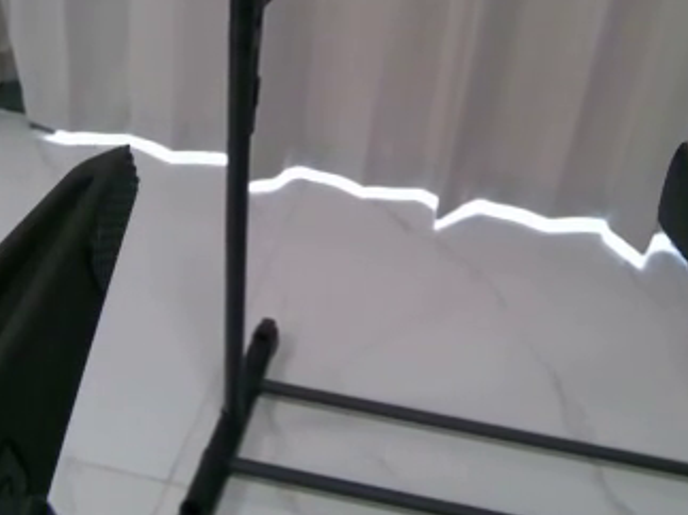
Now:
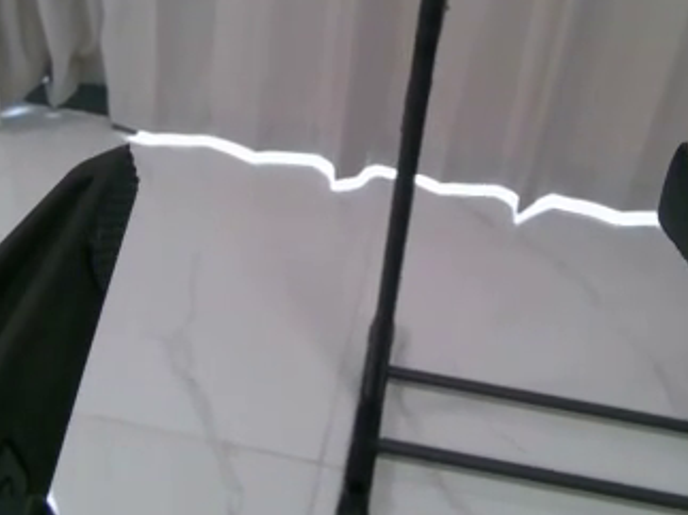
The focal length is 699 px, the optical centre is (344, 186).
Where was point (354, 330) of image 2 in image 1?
hidden
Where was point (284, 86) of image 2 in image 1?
[201, 85]
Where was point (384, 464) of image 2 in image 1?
[236, 485]
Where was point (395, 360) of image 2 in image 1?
[272, 373]
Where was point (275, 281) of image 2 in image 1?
[164, 288]
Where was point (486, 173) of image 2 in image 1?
[409, 177]
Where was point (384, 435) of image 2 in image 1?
[242, 454]
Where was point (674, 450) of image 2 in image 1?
[558, 472]
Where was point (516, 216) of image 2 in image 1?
[436, 221]
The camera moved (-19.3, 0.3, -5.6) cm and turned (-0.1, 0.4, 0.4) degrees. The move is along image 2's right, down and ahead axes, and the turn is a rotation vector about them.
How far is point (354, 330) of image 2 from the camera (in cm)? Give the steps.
Match in image 1: hidden, so can't triangulate
Depth by eye ~ 116.0 cm
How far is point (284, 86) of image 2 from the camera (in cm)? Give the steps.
Match in image 1: (201, 85)
Lens distortion: small
Without the rotation = (201, 85) rotated by (0.1, -0.4, -0.4) degrees = (195, 85)
Disparity in x = 195 - 284 = -89 px
Pixels from centre = 195 - 344 = -149 px
Depth = (focal length * move right - pixels from centre * move ahead) / disparity = (699 * (-19.3) - (-149) * (-5.6)) / (-89) = (-13490.7 - 834.4) / (-89) = -14325.1 / (-89) = 161.0 cm
